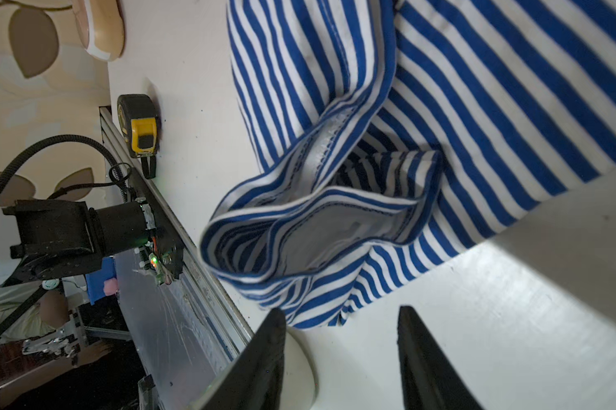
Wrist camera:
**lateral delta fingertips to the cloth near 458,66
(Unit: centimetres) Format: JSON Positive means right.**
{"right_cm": 4.5}

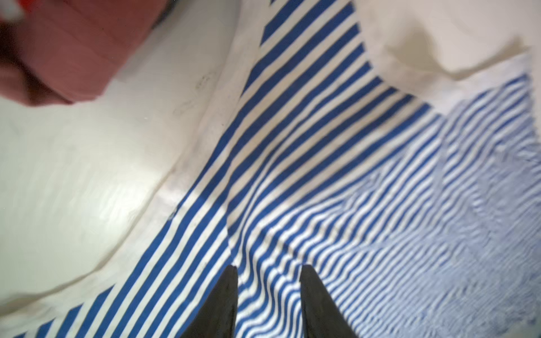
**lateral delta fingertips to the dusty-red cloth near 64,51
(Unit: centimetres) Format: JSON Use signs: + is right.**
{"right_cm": -6.0}

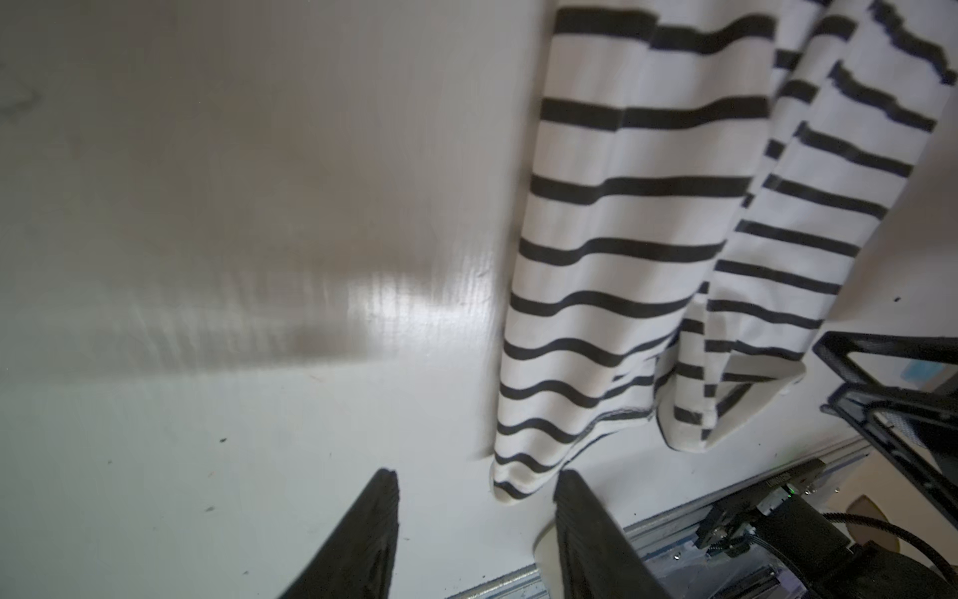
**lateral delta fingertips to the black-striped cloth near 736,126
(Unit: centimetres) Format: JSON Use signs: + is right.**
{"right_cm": 7.1}

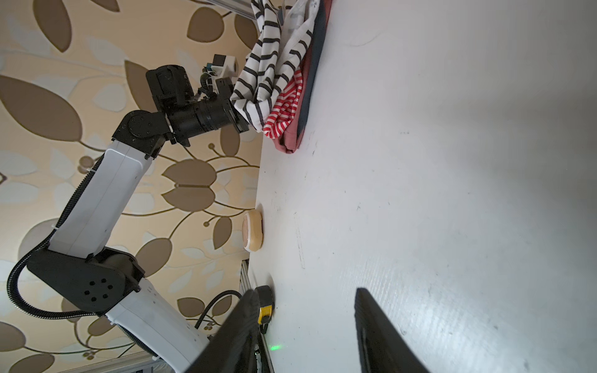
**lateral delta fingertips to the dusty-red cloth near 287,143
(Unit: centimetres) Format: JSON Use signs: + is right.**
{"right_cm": -2.6}

